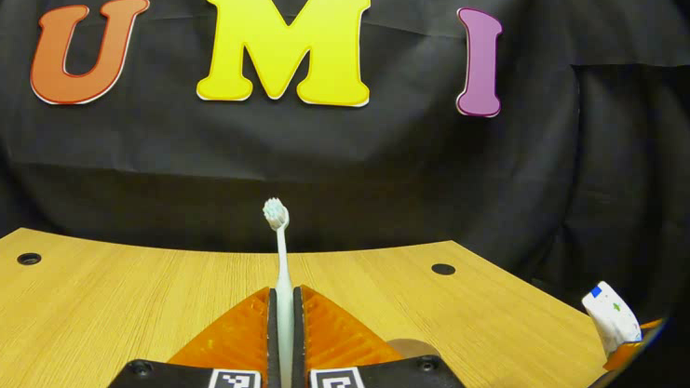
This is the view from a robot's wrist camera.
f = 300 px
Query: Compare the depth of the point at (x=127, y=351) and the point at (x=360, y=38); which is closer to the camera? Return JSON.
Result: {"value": "point at (x=127, y=351)"}
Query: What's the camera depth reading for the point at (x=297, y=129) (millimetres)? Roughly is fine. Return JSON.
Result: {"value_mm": 528}
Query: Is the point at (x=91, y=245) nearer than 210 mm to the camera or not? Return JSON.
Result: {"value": false}
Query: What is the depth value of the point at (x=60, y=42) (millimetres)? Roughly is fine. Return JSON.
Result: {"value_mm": 319}
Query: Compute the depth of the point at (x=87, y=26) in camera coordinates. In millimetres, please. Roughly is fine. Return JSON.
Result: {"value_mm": 342}
